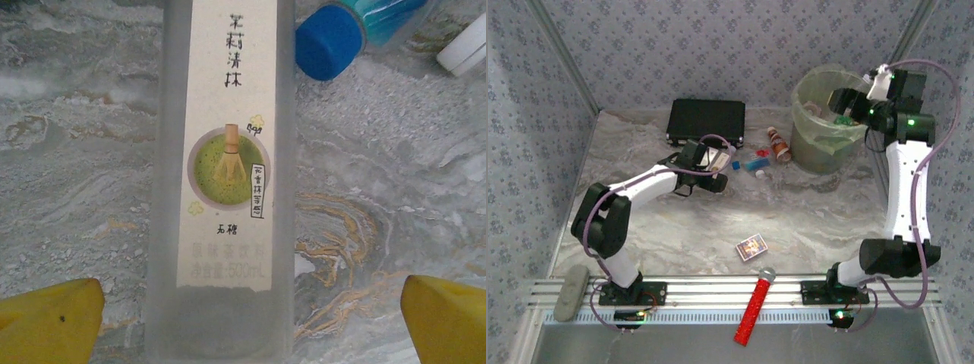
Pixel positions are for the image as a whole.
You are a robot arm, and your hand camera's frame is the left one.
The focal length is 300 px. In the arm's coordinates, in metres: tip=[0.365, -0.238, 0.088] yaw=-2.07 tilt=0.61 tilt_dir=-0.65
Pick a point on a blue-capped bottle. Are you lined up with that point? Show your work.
Blue-capped bottle: pixel (328, 42)
Spot straight below the gripper: (248, 288)
Offset right in the image ≈ 0.039 m
Offset up in the image ≈ 0.106 m
Image right, in the arm's axes = (cos(yaw), sin(yaw)) = (cos(-2.07), sin(-2.07)) = (-0.479, -0.878)
Image up, in the arm's axes = (-sin(yaw), cos(yaw)) = (0.878, -0.479)
Move = offset right · image right + offset up · image up = 0.039 · (-0.479, -0.878) + 0.106 · (0.878, -0.479) = (0.074, -0.085) m
Target = tip + move = (0.365, -0.238) + (0.074, -0.085) = (0.439, -0.323) m
Length of the move = √(0.074² + (-0.085)²) = 0.113 m
Lined up (within 0.02 m)? 0.113 ≥ 0.02, so no
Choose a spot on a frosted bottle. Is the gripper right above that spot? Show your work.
Frosted bottle: pixel (224, 190)
Spot straight below the gripper: (248, 288)
Offset right in the image ≈ -0.008 m
Offset up in the image ≈ 0.034 m
Image right, in the arm's axes = (cos(yaw), sin(yaw)) = (cos(-2.07), sin(-2.07)) = (-0.479, -0.878)
Image up, in the arm's axes = (-sin(yaw), cos(yaw)) = (0.878, -0.479)
Move = offset right · image right + offset up · image up = -0.008 · (-0.479, -0.878) + 0.034 · (0.878, -0.479) = (0.034, -0.009) m
Target = tip + move = (0.365, -0.238) + (0.034, -0.009) = (0.399, -0.247) m
Length of the move = √(0.034² + (-0.009)²) = 0.035 m
Lined up (within 0.02 m)? 0.035 ≥ 0.02, so no
